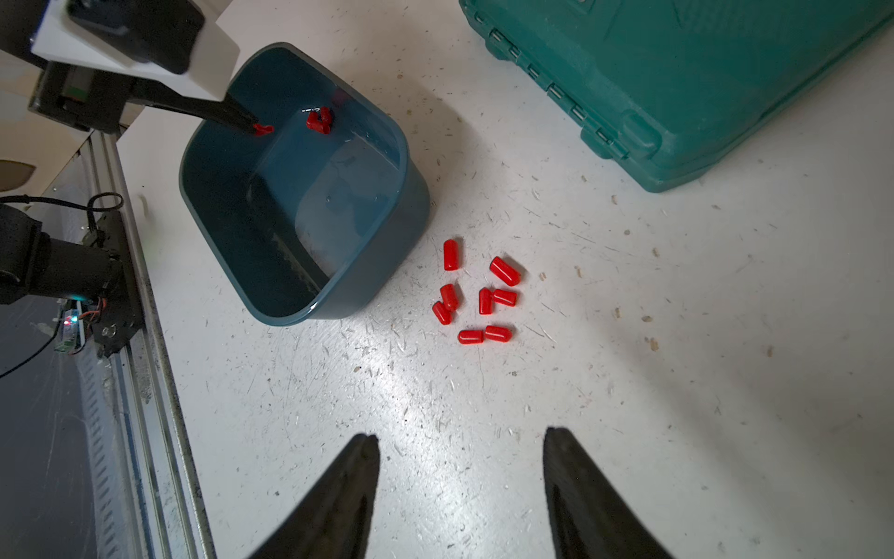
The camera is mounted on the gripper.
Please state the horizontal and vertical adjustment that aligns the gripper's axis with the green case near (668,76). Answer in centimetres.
right: 11.6 cm and up: 10.2 cm
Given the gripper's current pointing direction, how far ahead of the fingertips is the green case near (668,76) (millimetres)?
approximately 136 mm
